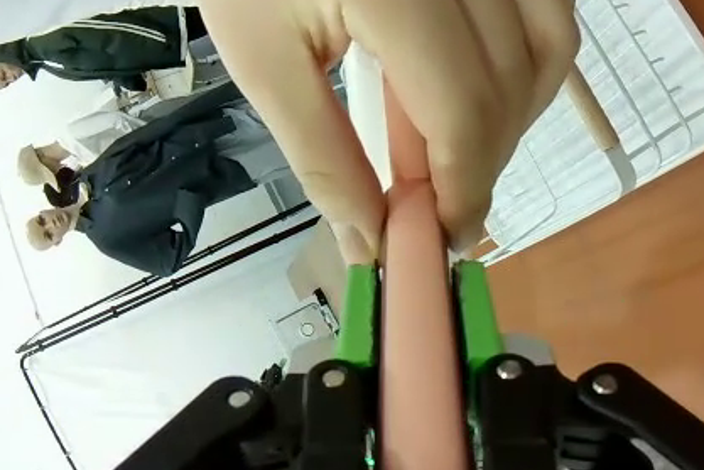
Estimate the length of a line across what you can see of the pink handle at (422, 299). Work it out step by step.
Actual size ≈ 1.6 cm
Opposite edges: (381, 301), (450, 298)
Apparent size = √((450 - 381)² + (301 - 298)²) = 69 px
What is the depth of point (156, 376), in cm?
298.5
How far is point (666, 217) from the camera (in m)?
0.547
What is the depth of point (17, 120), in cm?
434.7
